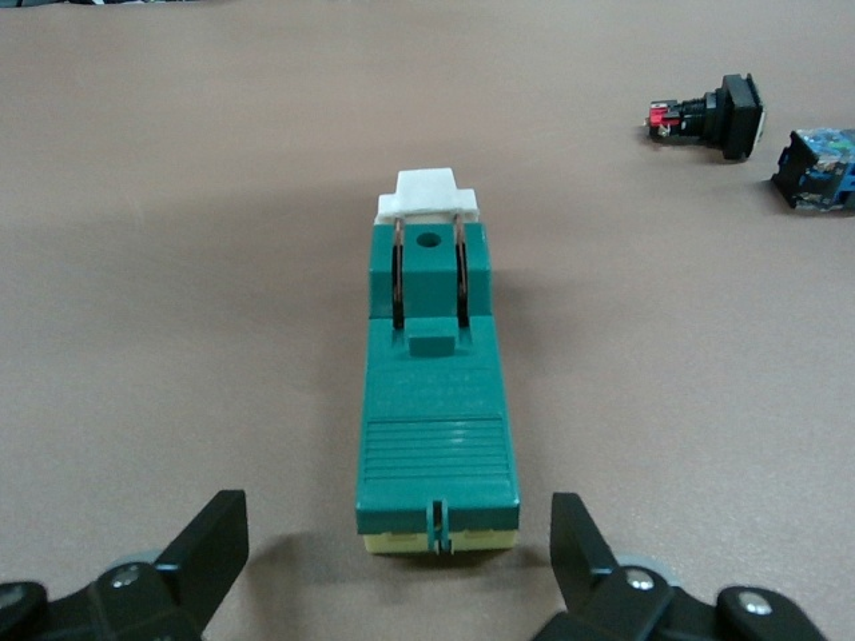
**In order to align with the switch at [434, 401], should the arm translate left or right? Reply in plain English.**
Relative to the end effector, the switch at [434, 401] falls on the right.

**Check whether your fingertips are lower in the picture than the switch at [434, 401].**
Yes.

